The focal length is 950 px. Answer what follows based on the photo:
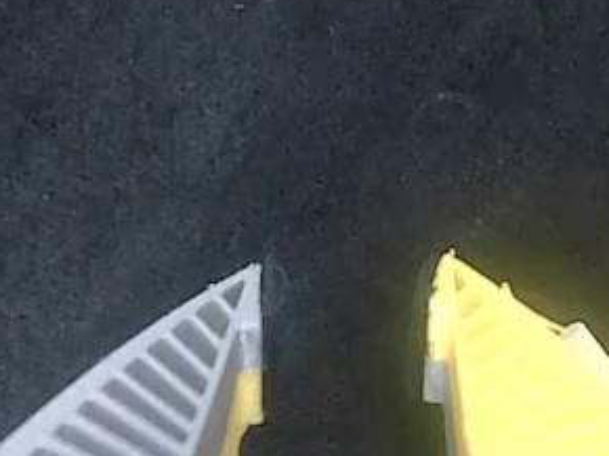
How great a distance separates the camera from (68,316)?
0.154m

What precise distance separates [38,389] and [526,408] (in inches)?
3.30

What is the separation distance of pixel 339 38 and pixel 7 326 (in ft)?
0.225

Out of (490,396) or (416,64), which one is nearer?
(490,396)

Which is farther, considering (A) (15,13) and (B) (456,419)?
(A) (15,13)

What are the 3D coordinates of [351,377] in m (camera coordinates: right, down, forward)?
(0.008, 0.024, 0.156)

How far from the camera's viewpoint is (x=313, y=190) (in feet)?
0.500

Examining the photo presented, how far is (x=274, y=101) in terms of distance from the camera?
0.151 meters

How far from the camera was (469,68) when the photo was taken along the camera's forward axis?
15.1 cm

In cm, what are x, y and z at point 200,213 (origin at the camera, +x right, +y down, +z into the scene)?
(-1.6, -0.2, 15.2)

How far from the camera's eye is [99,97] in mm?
150

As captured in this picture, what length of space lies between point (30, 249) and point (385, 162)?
57 millimetres

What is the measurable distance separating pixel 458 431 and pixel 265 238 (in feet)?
0.184

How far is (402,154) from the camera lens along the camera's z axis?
15.2 centimetres

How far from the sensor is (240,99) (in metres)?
0.151

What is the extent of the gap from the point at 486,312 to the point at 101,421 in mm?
50

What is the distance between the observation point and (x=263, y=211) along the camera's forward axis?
6.01 inches

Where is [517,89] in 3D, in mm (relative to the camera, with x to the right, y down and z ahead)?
(34, -22, 151)

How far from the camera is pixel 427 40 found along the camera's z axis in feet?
0.493

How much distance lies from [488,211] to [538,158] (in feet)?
0.039
